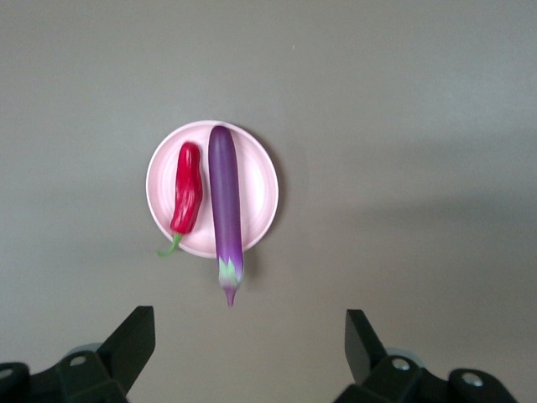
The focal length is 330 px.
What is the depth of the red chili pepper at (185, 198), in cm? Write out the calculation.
Physical size ≈ 15.6 cm
Edge pixels: (175, 249), (197, 145)
Apparent size = √((197 - 175)² + (249 - 145)²) = 106 px
Depth = focal length · physical size / apparent size = 330 · 15.6 / 106 = 48.6 cm
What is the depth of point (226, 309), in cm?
52.9
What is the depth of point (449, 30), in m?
0.41
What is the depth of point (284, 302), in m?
0.51
